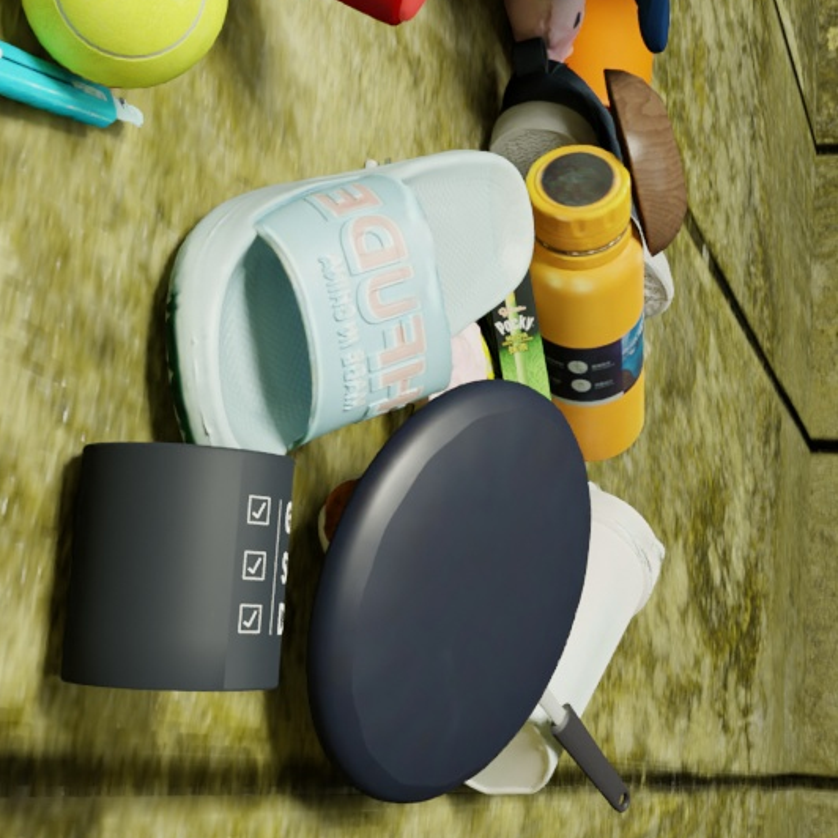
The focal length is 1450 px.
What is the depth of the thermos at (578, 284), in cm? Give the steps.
Opposite edges: (582, 144), (596, 461)
Real size parallel to the image plane ~ 19.9 cm
Apparent size = sqrt((596 - 582)**2 + (461 - 144)**2) = 317 px
Distance from the camera = focal length * real size / apparent size = 1450 * 19.9 / 317 = 91.0 cm
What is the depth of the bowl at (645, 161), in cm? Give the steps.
Opposite edges: (620, 69), (665, 250)
Real size parallel to the image plane ~ 11.2 cm
Apparent size = sqrt((665 - 620)**2 + (250 - 69)**2) = 187 px
Distance from the camera = focal length * real size / apparent size = 1450 * 11.2 / 187 = 86.8 cm
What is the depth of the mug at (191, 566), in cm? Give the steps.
Opposite edges: (177, 443), (177, 691)
Real size parallel to the image plane ~ 8.6 cm
Apparent size = 691 - 443 = 248 px
Distance from the camera = focal length * real size / apparent size = 1450 * 8.6 / 248 = 50.3 cm
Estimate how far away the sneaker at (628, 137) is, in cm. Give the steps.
Opposite edges: (517, 43), (662, 311)
Real size parallel to the image plane ~ 20.5 cm
Apparent size = sqrt((662 - 517)**2 + (311 - 43)**2) = 305 px
Distance from the camera = focal length * real size / apparent size = 1450 * 20.5 / 305 = 97.5 cm
